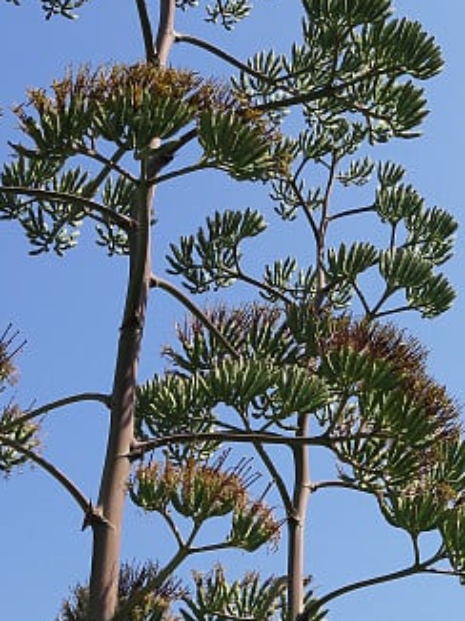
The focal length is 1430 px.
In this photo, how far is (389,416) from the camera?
611cm

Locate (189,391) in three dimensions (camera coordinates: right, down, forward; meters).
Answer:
(-0.18, 0.34, 6.02)

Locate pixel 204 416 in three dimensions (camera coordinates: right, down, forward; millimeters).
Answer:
(-119, 456, 6148)

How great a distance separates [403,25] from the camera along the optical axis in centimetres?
654

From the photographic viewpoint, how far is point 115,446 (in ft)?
17.8

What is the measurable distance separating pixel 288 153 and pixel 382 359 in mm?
994

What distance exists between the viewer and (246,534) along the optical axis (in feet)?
18.6

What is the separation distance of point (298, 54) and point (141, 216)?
1.41 m

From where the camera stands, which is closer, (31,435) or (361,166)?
(31,435)

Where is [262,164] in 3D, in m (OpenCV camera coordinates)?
(0.12, -0.59, 5.83)

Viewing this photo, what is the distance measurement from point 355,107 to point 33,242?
1.68 meters

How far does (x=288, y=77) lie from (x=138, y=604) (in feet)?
8.73

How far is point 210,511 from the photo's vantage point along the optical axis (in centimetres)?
557

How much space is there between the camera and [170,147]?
5.94 m

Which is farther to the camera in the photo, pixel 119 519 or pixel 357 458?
pixel 357 458

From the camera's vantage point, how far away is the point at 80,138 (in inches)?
222

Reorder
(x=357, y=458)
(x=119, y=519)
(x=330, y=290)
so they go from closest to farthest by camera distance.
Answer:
(x=119, y=519), (x=357, y=458), (x=330, y=290)

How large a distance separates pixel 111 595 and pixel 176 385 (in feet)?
3.81

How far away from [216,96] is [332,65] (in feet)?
4.28

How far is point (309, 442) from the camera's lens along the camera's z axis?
5.69 m

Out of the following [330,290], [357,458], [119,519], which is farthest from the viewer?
[330,290]

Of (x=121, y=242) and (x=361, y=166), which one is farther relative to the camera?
(x=361, y=166)

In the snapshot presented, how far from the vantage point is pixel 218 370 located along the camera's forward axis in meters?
5.95
